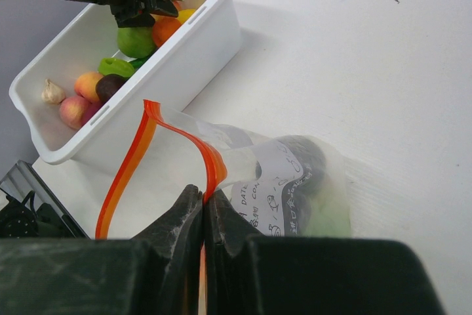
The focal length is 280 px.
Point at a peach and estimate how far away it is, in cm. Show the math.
Location: (88, 80)
Edge pixels: (85, 99), (90, 71)
Size in the image = √((90 - 85)² + (99 - 71)²) = 28 px
Actual size ≈ 6.1 cm
Depth = focal length × actual size / size in the image = 280 × 6.1 / 28 = 61.0 cm
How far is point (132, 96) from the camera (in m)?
0.42
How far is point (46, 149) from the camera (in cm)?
41.2
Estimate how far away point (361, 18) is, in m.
0.48
